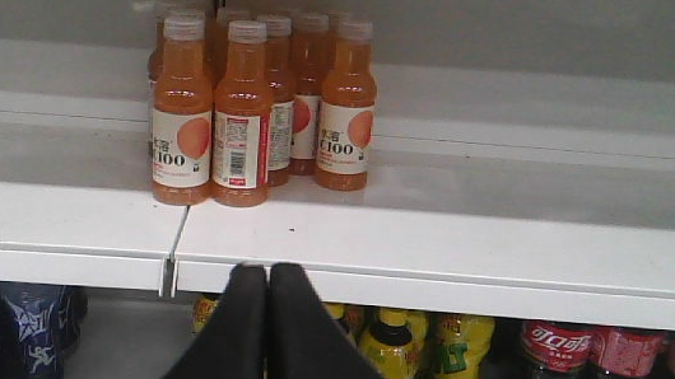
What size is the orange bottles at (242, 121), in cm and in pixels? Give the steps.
Real size ≈ 19.6 cm
Endpoints: (239, 206), (246, 21)
Size in pixels = √((246 − 239)² + (206 − 21)²) = 185 px
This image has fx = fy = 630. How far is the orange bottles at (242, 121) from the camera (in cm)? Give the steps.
Distance from the camera = focal length × real size / size in pixels = 630 × 19.6 / 185 = 66.7 cm
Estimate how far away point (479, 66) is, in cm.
85.1
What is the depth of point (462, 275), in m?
0.580
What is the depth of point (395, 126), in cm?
88.2
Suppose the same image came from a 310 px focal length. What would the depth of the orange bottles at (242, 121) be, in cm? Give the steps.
Distance from the camera = focal length × real size / size in pixels = 310 × 19.6 / 185 = 32.8 cm
